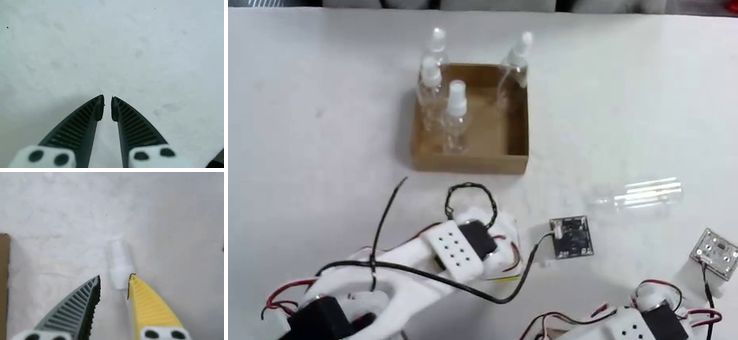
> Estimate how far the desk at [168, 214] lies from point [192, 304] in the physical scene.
Estimated: 0.087 m.
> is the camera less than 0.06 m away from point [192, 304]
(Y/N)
N
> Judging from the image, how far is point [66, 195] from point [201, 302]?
Somewhere around 0.167 m.
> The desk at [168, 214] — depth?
Depth: 0.147 m.
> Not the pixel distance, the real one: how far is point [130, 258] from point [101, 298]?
Best guess: 0.052 m.
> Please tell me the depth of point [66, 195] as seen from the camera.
Somewhere near 0.162 m.
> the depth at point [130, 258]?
Maybe 0.154 m.
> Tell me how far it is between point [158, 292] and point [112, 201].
Around 0.100 m.
